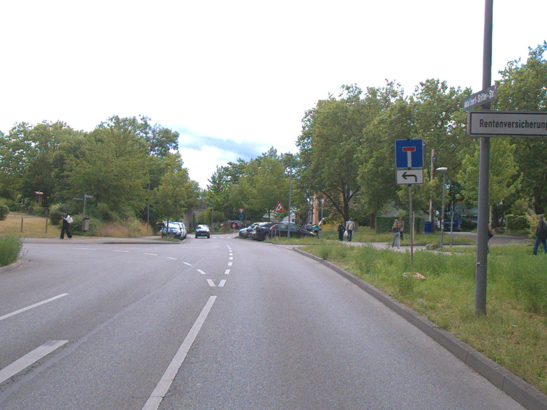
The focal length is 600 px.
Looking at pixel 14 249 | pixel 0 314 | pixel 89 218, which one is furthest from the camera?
pixel 89 218

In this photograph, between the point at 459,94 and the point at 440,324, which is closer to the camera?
the point at 440,324

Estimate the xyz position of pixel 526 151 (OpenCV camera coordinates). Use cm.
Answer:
(1828, -370, 4339)

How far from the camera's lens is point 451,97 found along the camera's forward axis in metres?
53.4

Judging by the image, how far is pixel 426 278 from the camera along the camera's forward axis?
40.0 ft

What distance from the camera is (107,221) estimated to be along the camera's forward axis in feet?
154

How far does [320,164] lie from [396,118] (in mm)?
26052

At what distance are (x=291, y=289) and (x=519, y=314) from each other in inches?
207

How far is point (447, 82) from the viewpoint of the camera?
55.1m

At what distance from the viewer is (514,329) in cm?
743

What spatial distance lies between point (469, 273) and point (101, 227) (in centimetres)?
3370

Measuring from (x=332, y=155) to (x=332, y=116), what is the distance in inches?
172

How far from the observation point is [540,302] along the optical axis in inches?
365

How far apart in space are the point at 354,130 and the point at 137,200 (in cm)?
3012

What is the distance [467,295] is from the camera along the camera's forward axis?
1041 cm

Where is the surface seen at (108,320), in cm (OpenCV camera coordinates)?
(-231, 155, 846)

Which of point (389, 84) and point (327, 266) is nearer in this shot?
point (327, 266)

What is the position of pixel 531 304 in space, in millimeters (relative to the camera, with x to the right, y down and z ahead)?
(3944, 1451, 9163)

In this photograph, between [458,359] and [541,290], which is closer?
[458,359]

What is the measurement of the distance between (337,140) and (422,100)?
49.1 ft

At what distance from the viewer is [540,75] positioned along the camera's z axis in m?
42.8

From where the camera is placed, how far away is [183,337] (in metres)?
7.37

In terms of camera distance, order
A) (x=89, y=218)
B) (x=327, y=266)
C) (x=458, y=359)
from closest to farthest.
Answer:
(x=458, y=359), (x=327, y=266), (x=89, y=218)
